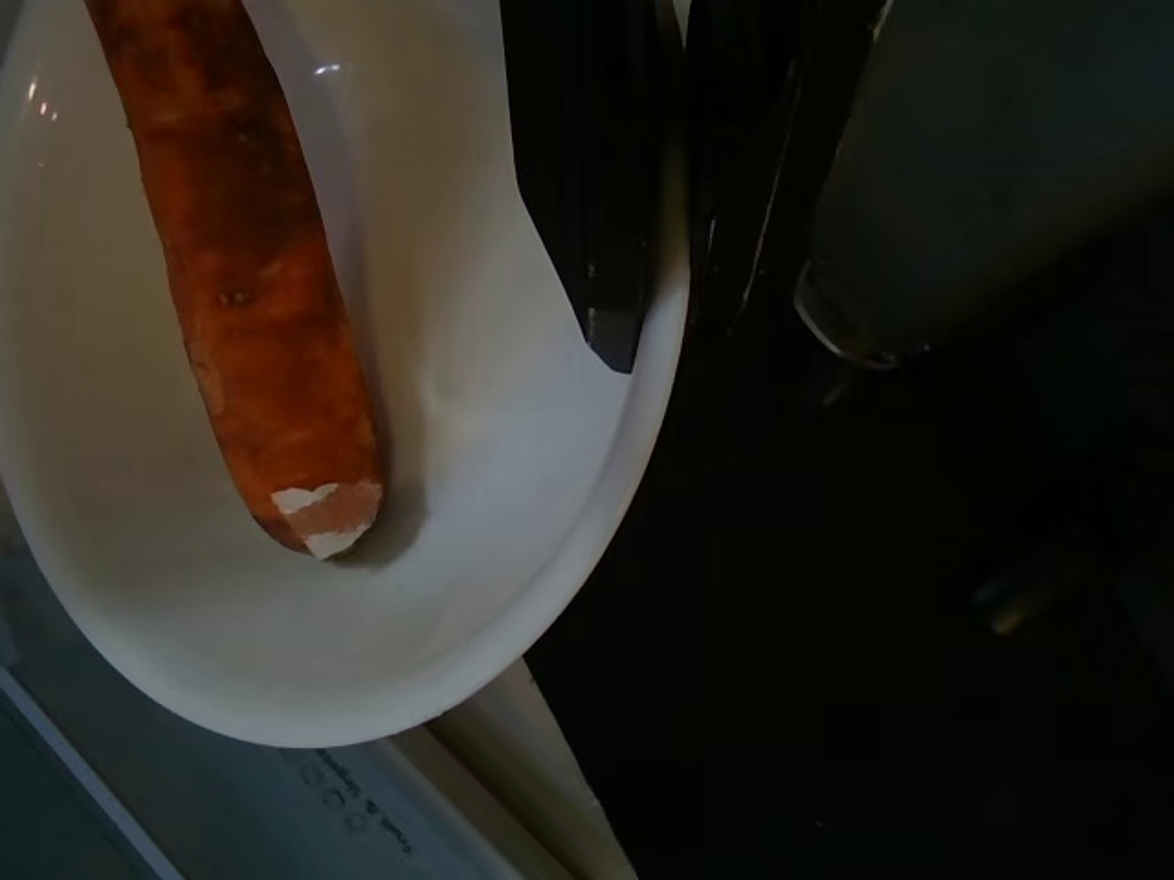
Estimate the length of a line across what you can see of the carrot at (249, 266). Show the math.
True size ≈ 3.0 cm
Edge pixels: (171, 289), (326, 244)
Size in pixels = √((326 - 171)² + (289 - 244)²) = 161 px
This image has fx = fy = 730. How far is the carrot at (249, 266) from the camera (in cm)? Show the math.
Depth = focal length · true size / size in pixels = 730 · 3.0 / 161 = 13.6 cm
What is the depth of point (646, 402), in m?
0.082
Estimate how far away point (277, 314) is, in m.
0.133
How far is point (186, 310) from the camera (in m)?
0.135
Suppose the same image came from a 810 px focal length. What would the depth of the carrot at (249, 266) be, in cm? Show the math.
Depth = focal length · true size / size in pixels = 810 · 3.0 / 161 = 15.1 cm
